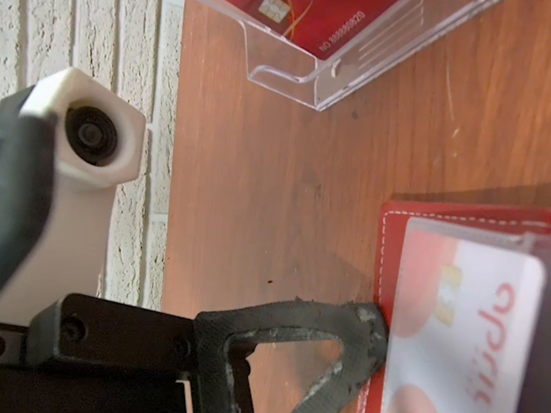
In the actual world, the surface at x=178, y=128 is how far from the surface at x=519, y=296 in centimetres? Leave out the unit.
46.4

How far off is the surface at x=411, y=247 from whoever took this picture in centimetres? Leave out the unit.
10.4

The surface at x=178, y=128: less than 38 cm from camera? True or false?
false

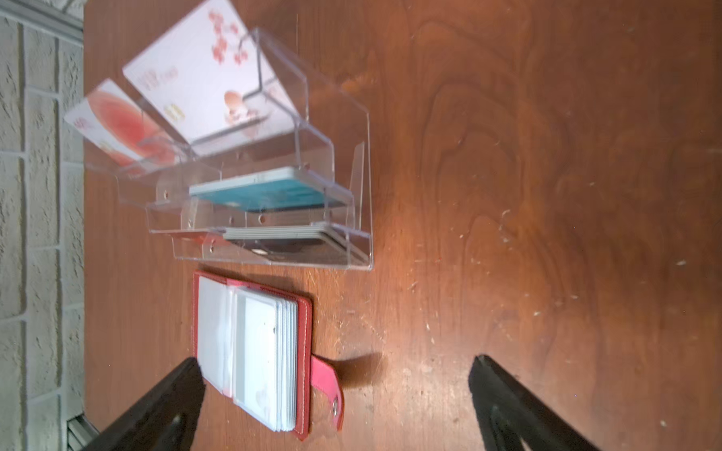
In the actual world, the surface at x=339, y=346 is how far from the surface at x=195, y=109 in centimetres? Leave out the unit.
17.4

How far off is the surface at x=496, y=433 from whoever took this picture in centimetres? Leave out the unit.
8.9

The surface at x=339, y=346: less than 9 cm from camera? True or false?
false

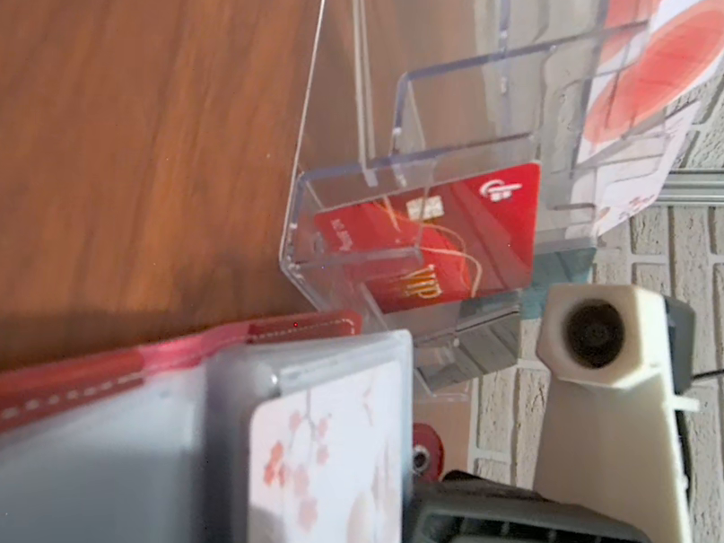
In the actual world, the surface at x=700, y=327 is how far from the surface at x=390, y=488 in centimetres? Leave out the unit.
82.8

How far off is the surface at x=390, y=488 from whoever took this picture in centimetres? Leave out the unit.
13.4

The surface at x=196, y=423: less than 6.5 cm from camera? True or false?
false

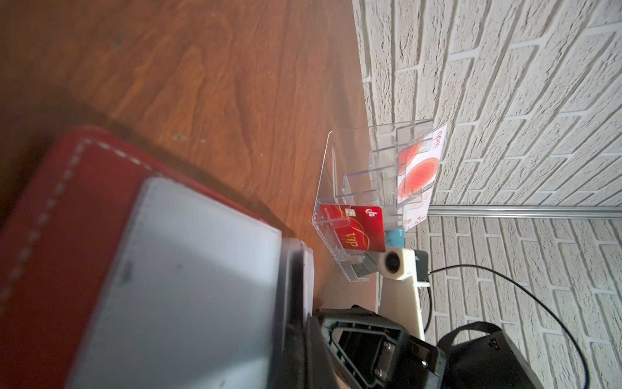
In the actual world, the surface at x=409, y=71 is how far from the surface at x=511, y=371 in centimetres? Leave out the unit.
47.1

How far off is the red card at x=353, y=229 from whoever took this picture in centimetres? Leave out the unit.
20.5

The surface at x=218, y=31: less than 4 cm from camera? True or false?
false

